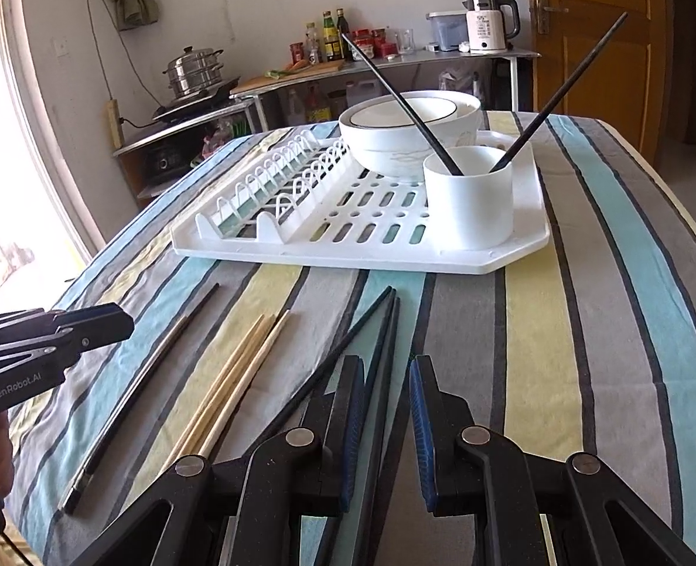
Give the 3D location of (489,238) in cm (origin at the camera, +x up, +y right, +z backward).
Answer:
(3.3, 10.3, -25.0)

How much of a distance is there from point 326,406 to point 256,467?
0.100ft

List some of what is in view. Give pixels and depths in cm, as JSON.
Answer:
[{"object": "white cup", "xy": [468, 200], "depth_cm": 23.3}, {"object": "rack", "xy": [328, 247], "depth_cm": 30.4}]

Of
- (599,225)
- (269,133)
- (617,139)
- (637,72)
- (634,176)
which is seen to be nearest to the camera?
(599,225)

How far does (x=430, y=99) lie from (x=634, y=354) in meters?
0.35

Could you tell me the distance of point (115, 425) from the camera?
20.9 cm

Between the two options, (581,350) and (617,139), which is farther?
(617,139)

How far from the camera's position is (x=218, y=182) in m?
0.52

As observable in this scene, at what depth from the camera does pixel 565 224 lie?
0.911ft

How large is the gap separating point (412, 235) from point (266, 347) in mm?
149

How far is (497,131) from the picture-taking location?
18.26 inches

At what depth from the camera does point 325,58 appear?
4.818ft

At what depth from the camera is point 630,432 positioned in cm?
13.6

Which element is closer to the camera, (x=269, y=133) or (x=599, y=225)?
(x=599, y=225)

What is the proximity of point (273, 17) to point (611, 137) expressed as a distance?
63.66 inches

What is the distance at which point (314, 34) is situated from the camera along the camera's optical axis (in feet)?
4.58

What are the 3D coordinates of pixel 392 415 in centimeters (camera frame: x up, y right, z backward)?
(-7.2, 2.3, -18.6)

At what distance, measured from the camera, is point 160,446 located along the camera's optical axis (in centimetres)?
19.5
